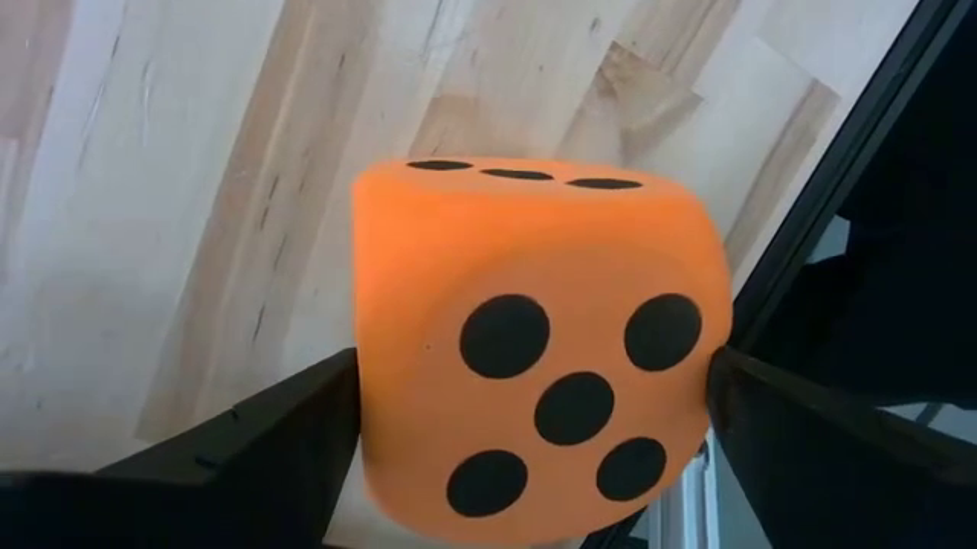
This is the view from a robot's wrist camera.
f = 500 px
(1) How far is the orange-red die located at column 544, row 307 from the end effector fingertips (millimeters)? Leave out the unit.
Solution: 25
